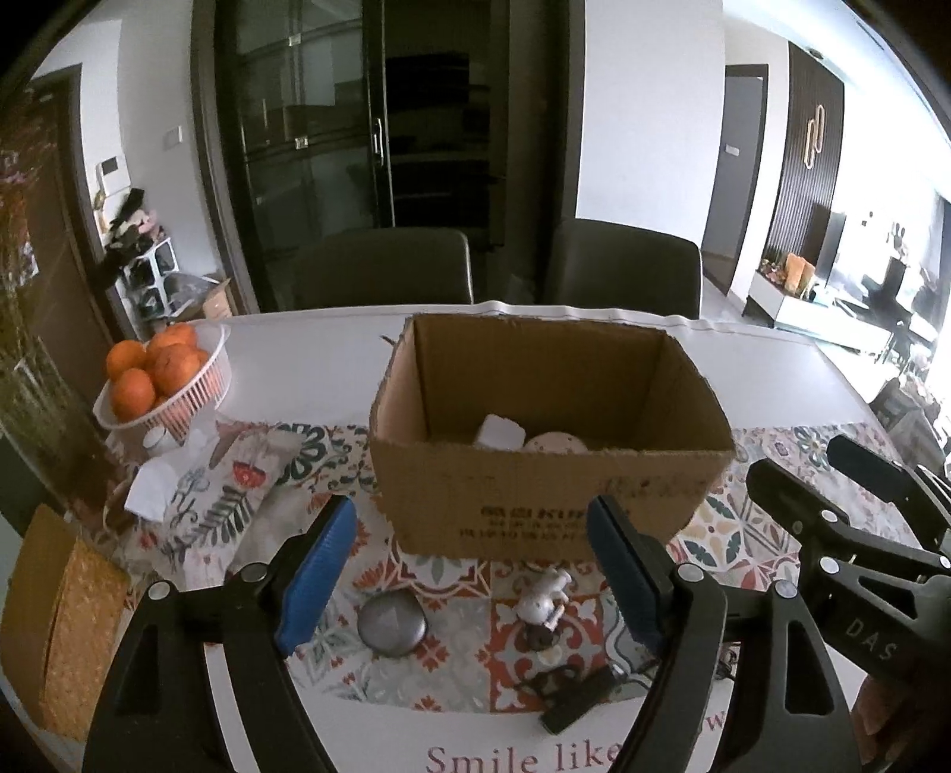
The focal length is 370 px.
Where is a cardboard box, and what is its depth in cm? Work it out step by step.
Position in the image: (622, 387)
Edge pixels: (548, 559), (555, 320)
Apparent size = √((555 - 548)² + (559 - 320)²) = 239 px
Physical size ≈ 19.7 cm
Depth = focal length × physical size / apparent size = 370 × 19.7 / 239 = 30.5 cm
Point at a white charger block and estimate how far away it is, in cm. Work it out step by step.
Position in the image: (500, 433)
Edge pixels: (480, 428), (524, 442)
Apparent size = √((524 - 480)² + (442 - 428)²) = 46 px
Physical size ≈ 4.5 cm
Depth = focal length × physical size / apparent size = 370 × 4.5 / 46 = 36.2 cm
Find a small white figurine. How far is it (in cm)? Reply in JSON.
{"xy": [542, 602], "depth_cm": 24.5}
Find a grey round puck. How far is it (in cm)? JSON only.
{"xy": [391, 621], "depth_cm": 23.3}
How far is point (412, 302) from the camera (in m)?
0.659
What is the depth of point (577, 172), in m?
1.108
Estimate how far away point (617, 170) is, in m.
1.093
